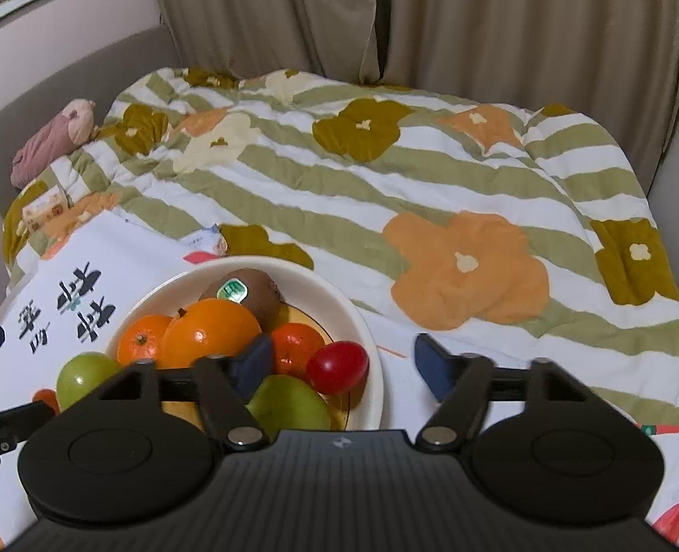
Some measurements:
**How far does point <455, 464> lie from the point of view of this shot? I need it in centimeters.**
About 5.0 centimeters.

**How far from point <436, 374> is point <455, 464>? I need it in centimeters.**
About 5.8 centimeters.

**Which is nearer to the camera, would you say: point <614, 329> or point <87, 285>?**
Point <87, 285>.

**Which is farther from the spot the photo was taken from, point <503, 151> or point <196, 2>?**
Point <196, 2>.

